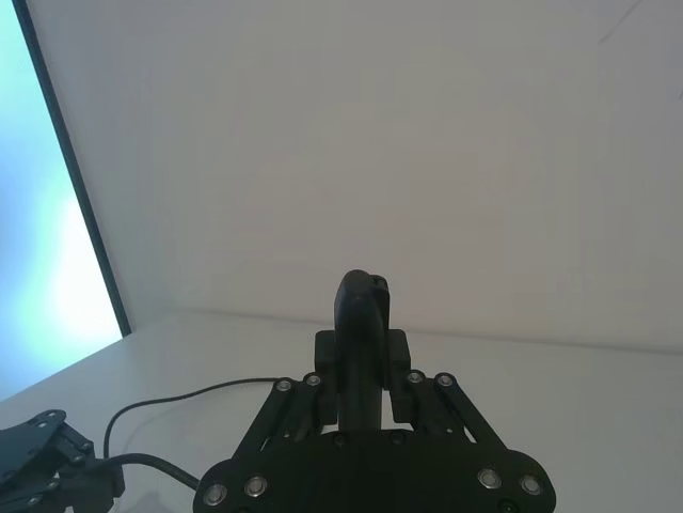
Does the point at (222, 341) or the point at (17, 355) sit farther from the camera? the point at (17, 355)
how far away is the point at (161, 57) from the camera in this shot
I need it in centimetres. about 70.4cm
Say the depth of the point at (158, 362). I need it in centimetres. about 65.6cm
Depth of the point at (219, 280) from the viewer, in centimetres? about 84.4cm
